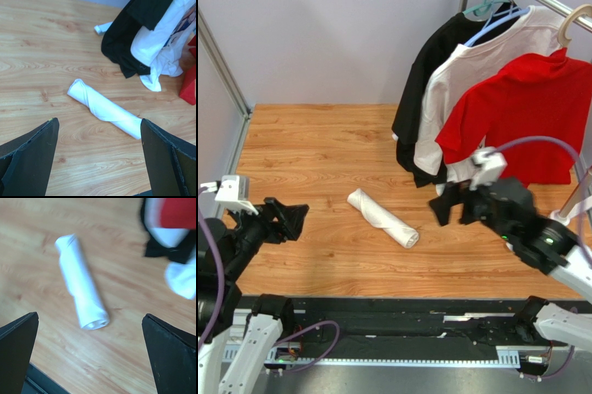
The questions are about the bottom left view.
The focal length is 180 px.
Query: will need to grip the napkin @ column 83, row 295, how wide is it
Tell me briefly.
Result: Close to 2.6 in.
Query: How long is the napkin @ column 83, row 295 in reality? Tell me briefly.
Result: 9.6 in or so.
